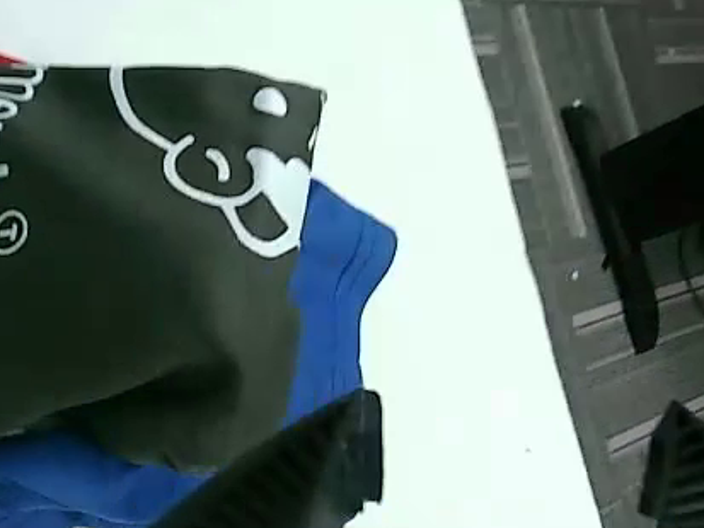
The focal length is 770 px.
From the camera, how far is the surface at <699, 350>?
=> approximately 155.5cm
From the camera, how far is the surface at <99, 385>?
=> approximately 20.0cm
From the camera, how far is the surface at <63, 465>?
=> approximately 22.3cm
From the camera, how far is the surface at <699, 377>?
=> approximately 153.8cm
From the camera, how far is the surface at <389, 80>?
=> approximately 40.6cm
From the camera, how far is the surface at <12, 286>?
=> approximately 21.4cm
